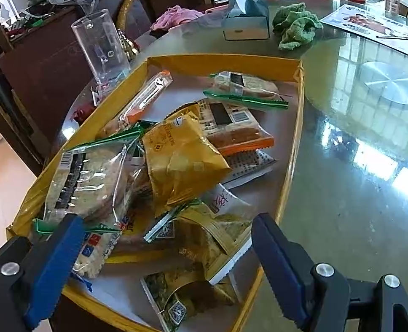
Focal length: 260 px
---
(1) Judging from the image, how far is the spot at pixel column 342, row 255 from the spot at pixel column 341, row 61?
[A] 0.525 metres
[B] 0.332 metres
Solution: B
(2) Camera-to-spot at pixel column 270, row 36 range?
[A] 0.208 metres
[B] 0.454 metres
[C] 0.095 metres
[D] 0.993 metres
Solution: B
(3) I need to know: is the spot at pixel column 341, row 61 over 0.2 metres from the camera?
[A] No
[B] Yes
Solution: B
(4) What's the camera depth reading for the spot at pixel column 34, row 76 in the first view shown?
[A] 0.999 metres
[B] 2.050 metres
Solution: A
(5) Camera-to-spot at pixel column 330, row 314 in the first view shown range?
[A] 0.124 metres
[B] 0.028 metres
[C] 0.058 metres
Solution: C
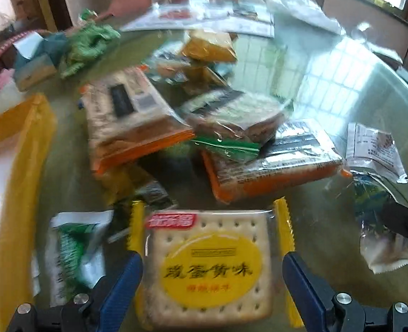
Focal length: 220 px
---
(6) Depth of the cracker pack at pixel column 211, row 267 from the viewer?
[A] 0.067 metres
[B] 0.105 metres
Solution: B
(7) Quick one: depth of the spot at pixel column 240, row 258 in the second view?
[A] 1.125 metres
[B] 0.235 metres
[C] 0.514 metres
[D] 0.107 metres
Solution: D
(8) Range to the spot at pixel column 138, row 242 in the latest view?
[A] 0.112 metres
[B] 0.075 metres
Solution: A
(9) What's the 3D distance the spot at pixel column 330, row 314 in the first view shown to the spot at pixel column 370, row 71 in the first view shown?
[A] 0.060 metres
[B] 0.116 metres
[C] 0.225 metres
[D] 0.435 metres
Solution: D
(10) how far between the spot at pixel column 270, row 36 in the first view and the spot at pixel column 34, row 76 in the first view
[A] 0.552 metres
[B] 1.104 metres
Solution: B
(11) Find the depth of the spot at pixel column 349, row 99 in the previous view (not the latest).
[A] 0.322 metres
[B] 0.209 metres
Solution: A
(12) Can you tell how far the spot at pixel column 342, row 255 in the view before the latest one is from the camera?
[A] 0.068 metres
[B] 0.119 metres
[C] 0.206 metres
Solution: C
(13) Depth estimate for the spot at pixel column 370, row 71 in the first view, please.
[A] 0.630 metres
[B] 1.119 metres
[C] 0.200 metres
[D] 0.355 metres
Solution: D
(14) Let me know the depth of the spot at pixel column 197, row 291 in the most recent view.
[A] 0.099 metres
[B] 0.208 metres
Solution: A
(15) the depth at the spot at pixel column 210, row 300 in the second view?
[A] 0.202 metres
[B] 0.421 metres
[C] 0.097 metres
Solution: C
